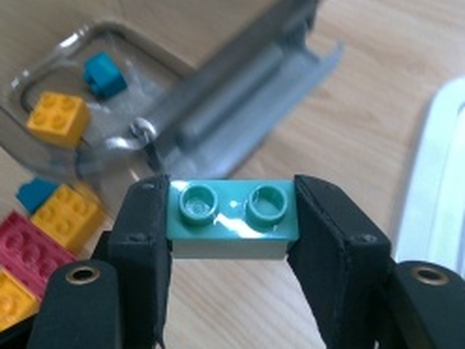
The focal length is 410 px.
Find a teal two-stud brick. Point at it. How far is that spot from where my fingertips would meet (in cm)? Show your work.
Where the fingertips would meet: at (230, 207), depth: about 11.2 cm
Teal two-stud brick: at (233, 214), depth: about 9.5 cm
Forward = object depth - fingertip depth = 9.5 - 11.2 = -1.7 cm
Right of the fingertips: about -0.1 cm
Down from the fingertips: about 0.1 cm
Straight-line distance = sqrt(forward^2 + right^2 + down^2) = sqrt((-1.7)^2 + (-0.1)^2 + 0.1^2) = 1.7 cm
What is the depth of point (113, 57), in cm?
33.9
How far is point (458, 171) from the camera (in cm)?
24.9
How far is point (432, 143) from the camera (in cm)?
25.7
